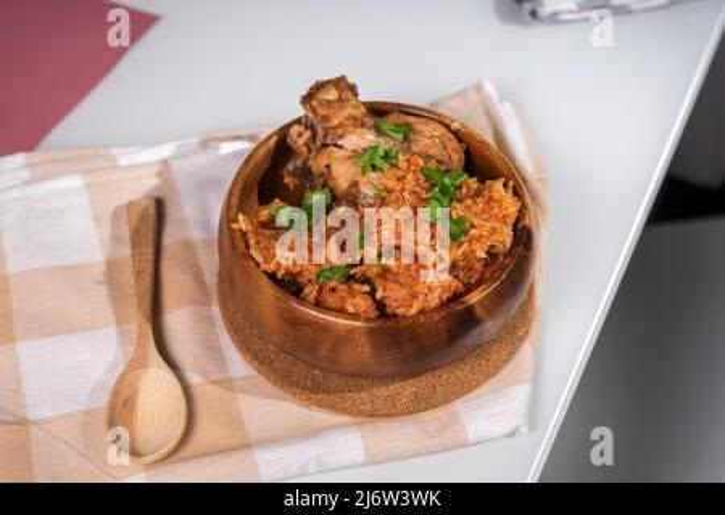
The direct distance between the green herb garnish located at x=442, y=189 and the wooden bowl rim located at x=406, y=319 works out to 3.9 inches.
The direct distance between the round cork mat located at x=381, y=388 and the wooden bowl located at x=350, y=330 works out to 2.6 inches.
The estimated width of the wooden bowl located at x=350, y=330 is 7.3 inches.
